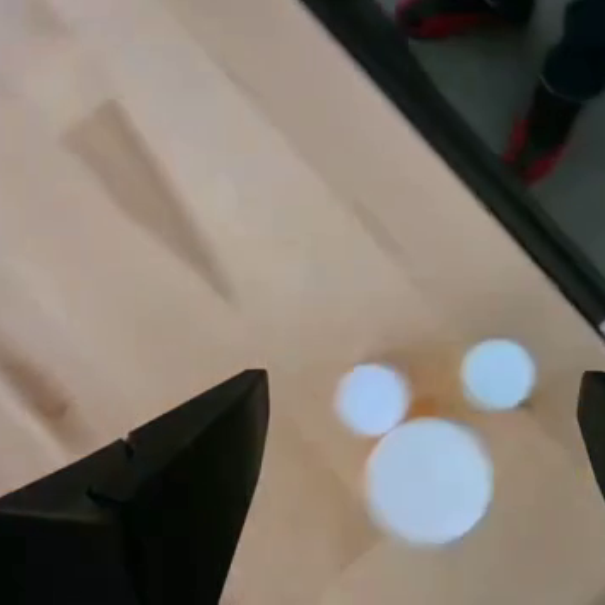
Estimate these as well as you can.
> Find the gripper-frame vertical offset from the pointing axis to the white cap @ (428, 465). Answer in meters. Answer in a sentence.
It's 0.073 metres down.
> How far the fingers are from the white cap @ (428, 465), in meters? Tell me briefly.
About 0.106 metres.
